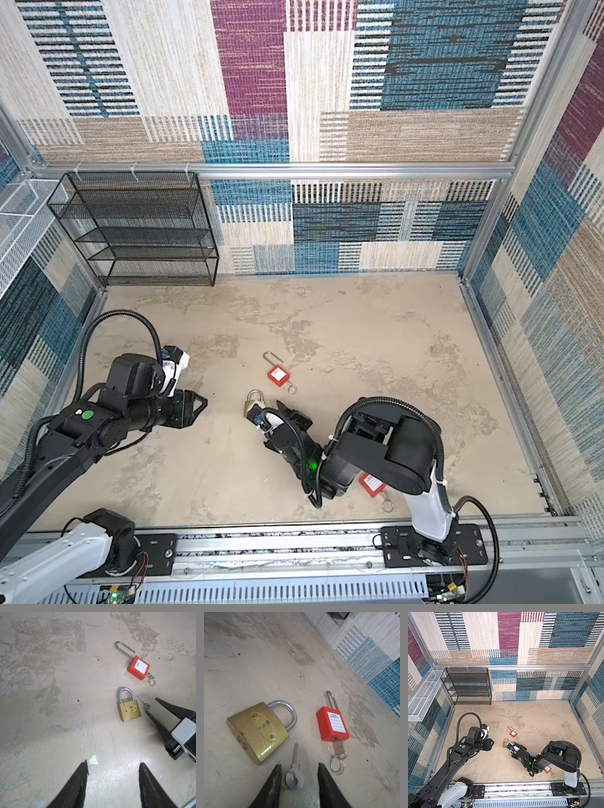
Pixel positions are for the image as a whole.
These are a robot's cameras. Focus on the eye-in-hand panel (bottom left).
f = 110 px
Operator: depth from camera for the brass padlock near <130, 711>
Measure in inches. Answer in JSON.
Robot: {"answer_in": 9.5}
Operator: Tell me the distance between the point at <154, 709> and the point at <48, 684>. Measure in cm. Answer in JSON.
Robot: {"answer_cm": 25.6}
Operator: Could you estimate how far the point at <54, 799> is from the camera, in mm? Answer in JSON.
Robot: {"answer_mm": 66}
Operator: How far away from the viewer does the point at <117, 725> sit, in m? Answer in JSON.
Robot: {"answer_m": 0.251}
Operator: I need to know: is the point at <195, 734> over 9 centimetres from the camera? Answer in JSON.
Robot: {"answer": true}
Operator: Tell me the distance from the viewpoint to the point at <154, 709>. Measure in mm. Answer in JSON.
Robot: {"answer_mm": 273}
